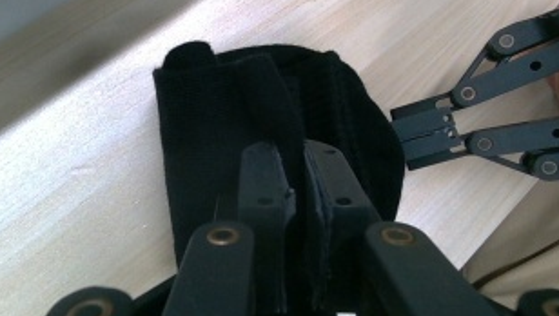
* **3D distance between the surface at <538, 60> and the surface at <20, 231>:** 7 inches
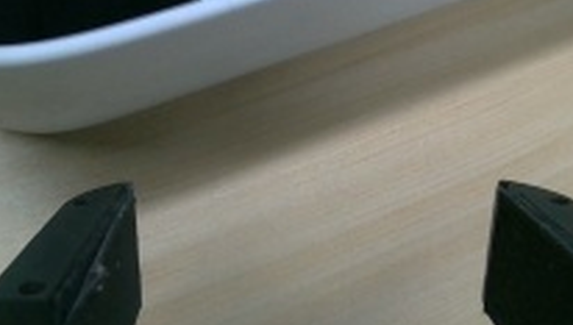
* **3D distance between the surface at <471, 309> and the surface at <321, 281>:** 2 inches
